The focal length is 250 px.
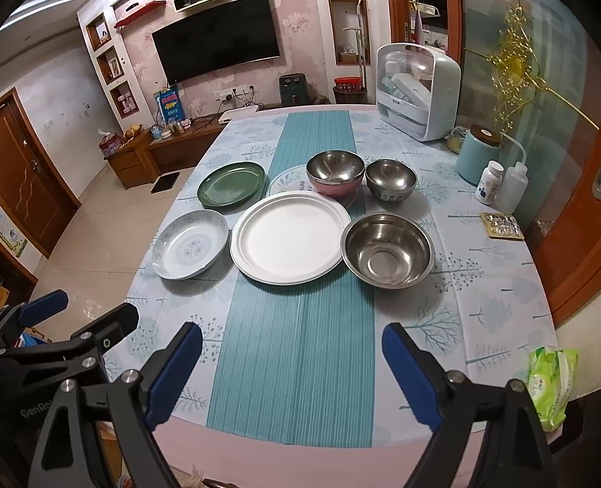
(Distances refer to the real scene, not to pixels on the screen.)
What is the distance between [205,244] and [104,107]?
3.752 metres

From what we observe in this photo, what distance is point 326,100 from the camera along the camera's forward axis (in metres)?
1.811

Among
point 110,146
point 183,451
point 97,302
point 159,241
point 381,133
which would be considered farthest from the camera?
point 110,146

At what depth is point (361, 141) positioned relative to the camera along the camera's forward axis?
0.658m

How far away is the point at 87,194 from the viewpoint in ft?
7.793

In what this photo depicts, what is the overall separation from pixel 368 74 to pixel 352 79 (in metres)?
0.248

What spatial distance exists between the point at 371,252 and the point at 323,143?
402 mm

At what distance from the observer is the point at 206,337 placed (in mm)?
349

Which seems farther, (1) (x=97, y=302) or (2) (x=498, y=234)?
(1) (x=97, y=302)

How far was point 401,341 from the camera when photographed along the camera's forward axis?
9.7 centimetres

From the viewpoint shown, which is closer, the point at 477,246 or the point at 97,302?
the point at 477,246

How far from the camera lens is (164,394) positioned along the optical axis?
0.221 ft

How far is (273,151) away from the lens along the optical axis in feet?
2.202

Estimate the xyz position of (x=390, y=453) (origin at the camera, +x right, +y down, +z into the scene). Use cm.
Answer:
(11.7, 26.1, 21.4)

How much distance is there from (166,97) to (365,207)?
234.1cm

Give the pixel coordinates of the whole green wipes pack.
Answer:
(550,386)

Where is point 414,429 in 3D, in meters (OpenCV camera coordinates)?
(0.151, 0.237, 0.229)

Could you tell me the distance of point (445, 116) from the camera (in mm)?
558
